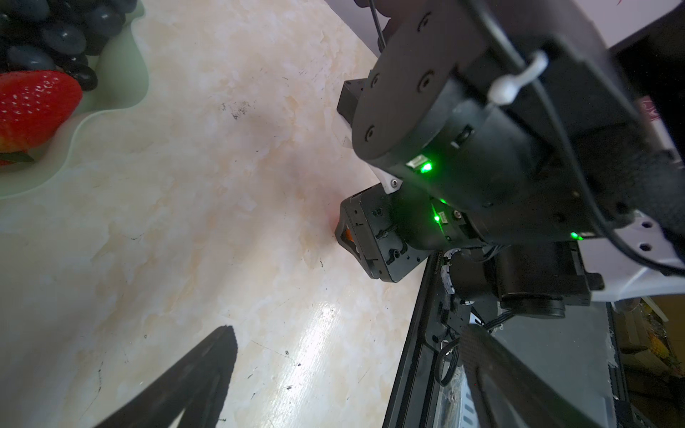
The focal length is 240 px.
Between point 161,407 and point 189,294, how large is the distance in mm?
154

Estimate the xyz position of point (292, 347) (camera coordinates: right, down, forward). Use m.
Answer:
(-0.049, 0.122, 0.218)

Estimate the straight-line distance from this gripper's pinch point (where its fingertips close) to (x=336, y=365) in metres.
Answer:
0.169

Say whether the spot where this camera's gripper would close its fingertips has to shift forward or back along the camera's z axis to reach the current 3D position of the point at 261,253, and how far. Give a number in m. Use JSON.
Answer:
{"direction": "forward", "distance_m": 0.134}

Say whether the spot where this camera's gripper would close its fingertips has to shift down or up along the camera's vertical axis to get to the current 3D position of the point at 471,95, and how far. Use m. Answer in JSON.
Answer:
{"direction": "up", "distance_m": 0.080}

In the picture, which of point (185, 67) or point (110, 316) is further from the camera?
point (185, 67)

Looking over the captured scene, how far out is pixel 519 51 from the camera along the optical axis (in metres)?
0.061

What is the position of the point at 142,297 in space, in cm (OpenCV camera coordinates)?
(-15.2, 6.5, 17.8)

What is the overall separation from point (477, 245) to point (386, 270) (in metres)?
0.061

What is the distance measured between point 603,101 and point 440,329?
11.52 inches

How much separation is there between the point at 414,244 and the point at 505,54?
0.134m

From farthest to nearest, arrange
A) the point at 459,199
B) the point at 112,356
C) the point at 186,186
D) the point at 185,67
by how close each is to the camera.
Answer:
the point at 185,67 → the point at 186,186 → the point at 112,356 → the point at 459,199

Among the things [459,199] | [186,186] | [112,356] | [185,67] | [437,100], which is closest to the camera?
[437,100]

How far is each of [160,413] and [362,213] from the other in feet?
0.433

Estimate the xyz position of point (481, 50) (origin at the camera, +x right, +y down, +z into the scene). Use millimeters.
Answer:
(35, -37, 62)

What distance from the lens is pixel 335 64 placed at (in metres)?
0.359

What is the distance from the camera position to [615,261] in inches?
7.47

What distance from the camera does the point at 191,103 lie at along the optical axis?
23.7cm

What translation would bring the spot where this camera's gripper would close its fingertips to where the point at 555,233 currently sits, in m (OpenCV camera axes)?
(0.091, -0.039, 0.009)

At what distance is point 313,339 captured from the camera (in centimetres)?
22.9

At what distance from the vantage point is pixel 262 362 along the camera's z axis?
8.00 inches

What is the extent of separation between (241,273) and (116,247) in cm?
9.0

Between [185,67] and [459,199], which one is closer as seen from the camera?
[459,199]

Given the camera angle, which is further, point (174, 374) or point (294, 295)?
point (294, 295)

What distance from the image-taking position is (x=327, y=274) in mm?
255

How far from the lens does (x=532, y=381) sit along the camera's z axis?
0.064 meters

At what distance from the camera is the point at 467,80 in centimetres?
6.7
